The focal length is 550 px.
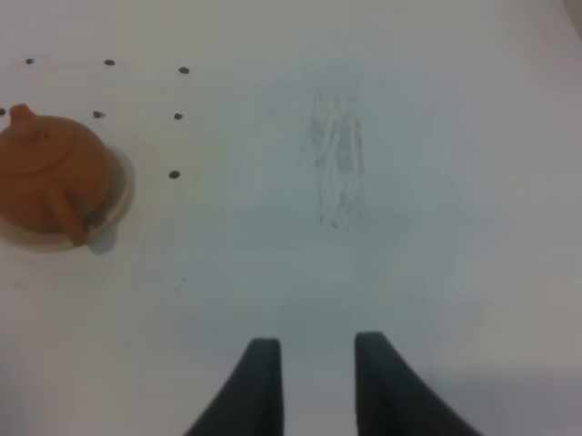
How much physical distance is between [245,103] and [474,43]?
24.8cm

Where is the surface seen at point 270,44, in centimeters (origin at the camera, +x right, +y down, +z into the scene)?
(-2.3, -17.5, 55.5)

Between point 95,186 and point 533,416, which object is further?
point 95,186

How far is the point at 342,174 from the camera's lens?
46.3 cm

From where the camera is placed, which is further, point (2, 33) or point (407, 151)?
point (2, 33)

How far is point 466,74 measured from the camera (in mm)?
541

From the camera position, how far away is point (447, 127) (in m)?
0.499

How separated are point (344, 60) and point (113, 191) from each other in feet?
0.842

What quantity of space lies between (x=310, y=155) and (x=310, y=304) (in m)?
0.140

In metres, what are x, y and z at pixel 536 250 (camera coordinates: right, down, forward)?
(0.187, 0.024, 0.428)

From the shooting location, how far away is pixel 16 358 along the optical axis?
36.4cm

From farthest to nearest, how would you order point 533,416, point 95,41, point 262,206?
point 95,41
point 262,206
point 533,416

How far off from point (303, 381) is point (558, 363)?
0.173m

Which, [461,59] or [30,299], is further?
[461,59]

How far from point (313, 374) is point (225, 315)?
7.3 cm

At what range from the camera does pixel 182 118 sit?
0.491m

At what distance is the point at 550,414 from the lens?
0.356 m

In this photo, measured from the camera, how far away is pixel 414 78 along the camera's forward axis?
535mm

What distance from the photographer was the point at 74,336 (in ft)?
1.226

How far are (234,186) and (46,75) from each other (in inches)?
8.49

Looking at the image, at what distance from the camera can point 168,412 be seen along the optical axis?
0.348 metres

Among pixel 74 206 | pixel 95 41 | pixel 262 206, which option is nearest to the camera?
pixel 74 206

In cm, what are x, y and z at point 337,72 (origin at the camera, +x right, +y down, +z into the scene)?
(4.3, -14.2, 53.6)
